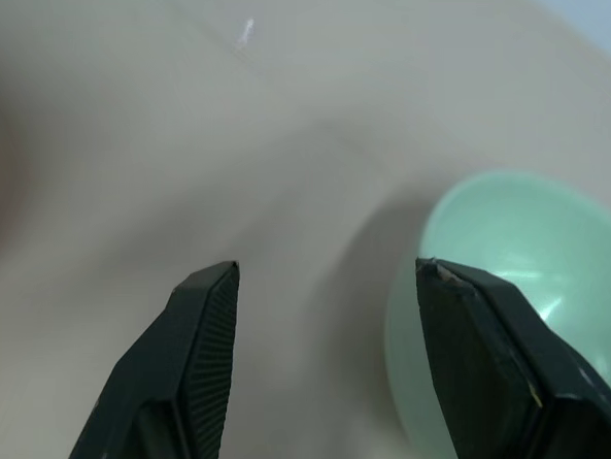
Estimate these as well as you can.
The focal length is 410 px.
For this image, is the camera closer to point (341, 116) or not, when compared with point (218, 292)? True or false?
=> false
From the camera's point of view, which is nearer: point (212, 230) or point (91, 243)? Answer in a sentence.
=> It's point (91, 243).
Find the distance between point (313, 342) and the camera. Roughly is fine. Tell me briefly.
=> Roughly 15 cm.
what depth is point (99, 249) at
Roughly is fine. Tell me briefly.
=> About 14 cm from the camera.
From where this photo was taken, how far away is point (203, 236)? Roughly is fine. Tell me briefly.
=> About 16 cm.
